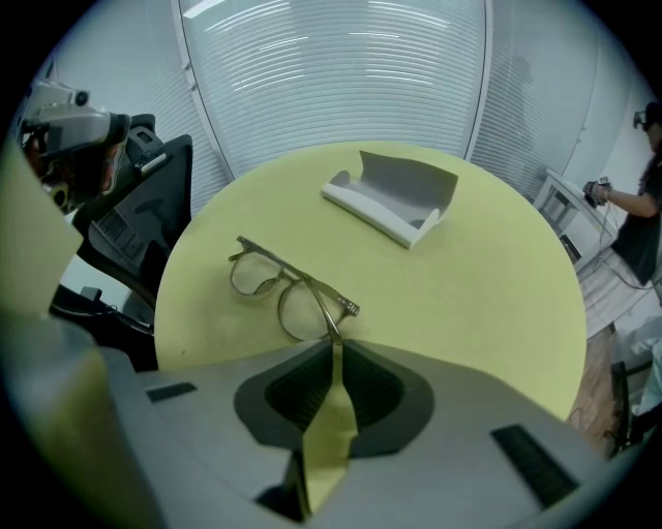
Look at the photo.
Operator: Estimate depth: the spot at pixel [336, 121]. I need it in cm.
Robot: 46.6 centimetres
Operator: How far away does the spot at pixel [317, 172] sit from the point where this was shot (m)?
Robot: 0.322 metres
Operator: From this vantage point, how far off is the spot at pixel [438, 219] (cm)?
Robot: 17.3 centimetres
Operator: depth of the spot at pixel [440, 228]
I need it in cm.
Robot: 18.0 centimetres
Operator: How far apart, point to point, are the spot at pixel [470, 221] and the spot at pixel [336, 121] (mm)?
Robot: 576 millimetres
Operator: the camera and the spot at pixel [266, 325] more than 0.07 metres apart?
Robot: Yes
